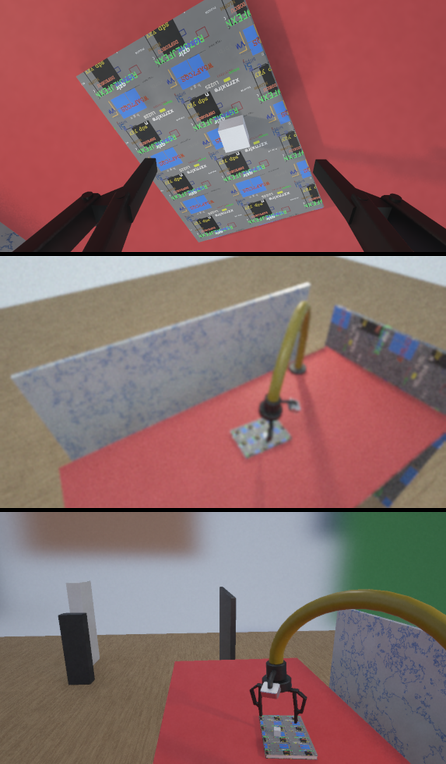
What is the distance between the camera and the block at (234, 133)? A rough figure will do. 16 cm
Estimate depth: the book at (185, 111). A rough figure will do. 18 cm
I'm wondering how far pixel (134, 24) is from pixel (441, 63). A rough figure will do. 23 cm
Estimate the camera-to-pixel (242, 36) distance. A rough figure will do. 15 cm
